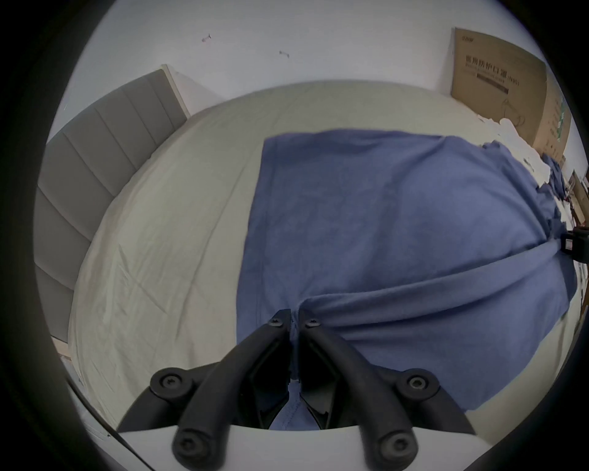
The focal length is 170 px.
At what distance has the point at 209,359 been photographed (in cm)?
10.4

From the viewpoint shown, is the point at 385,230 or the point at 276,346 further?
the point at 385,230

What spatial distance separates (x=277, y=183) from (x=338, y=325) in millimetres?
159

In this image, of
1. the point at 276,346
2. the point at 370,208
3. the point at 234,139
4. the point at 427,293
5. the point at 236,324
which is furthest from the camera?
the point at 234,139

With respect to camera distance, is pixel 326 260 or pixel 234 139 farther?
pixel 234 139

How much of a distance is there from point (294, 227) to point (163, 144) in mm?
724

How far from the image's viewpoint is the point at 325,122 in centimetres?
27.1

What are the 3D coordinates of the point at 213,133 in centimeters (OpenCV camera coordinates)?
(-20.9, -26.3, 36.1)

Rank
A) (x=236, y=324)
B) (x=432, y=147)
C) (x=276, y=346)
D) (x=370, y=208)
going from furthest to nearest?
(x=432, y=147) → (x=370, y=208) → (x=236, y=324) → (x=276, y=346)

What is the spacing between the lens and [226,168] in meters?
0.239

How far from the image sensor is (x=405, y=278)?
0.368 feet

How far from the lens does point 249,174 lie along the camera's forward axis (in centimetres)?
21.7

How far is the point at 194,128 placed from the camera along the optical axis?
0.468 meters

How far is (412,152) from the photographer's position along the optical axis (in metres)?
0.180

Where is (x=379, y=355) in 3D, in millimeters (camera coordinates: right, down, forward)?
(56, 80, 89)

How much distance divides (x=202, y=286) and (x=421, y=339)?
0.183 metres

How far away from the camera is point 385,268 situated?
0.395 ft

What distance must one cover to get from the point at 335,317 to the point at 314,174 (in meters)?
0.150

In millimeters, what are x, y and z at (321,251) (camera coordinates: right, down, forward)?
(22, 12, 139)

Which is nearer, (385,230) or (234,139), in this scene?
(385,230)

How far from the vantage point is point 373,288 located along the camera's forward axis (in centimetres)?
11.4

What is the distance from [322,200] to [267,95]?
24.84 inches

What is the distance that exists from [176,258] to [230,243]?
0.072 m
